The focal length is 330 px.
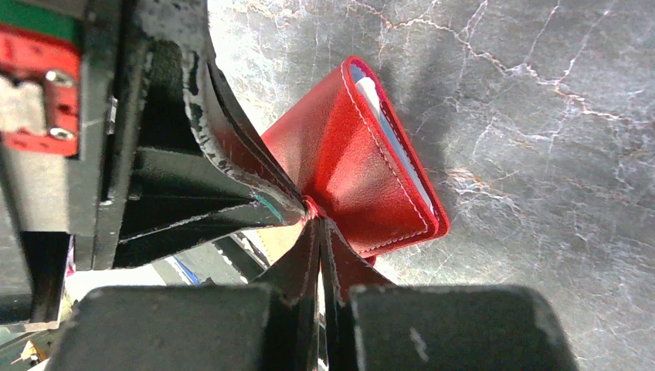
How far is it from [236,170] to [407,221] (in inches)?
2.63

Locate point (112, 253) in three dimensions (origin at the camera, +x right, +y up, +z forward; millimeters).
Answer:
(-64, -20, 99)

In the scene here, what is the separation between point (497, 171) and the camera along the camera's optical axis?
11.5cm

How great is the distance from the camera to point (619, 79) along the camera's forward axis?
88mm

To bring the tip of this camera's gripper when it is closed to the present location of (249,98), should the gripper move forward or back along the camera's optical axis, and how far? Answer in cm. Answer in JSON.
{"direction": "forward", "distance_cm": 3.5}

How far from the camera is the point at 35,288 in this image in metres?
0.083

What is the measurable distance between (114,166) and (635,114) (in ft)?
0.421

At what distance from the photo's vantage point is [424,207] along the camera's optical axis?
0.120 meters

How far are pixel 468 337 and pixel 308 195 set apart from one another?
0.122m

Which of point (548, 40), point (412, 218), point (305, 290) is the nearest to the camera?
point (305, 290)

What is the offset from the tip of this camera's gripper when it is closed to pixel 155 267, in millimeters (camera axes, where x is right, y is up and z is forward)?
(-177, -67, 197)

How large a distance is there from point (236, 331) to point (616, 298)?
0.409 feet

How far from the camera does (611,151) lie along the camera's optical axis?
0.308 feet

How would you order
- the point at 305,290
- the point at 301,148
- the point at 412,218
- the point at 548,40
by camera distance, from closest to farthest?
the point at 305,290 < the point at 548,40 < the point at 412,218 < the point at 301,148

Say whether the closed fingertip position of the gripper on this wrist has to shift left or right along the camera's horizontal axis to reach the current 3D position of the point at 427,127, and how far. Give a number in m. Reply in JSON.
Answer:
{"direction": "right", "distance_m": 0.040}

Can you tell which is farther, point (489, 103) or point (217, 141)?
point (489, 103)

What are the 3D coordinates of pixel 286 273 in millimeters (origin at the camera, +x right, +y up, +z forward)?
(-10, -22, 85)

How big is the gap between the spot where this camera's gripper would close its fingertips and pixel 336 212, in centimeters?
1.0

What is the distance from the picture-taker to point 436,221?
12.1cm

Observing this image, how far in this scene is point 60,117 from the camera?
0.043 m

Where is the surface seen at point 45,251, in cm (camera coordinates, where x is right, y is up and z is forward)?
(-7.5, -1.7, 8.9)

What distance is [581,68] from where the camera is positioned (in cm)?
9.3

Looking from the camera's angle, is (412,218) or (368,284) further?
(412,218)

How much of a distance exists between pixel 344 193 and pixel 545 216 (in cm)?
7.1

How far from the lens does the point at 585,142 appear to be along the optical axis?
97 millimetres

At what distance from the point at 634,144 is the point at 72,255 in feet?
0.531

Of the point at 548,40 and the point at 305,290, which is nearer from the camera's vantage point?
the point at 305,290
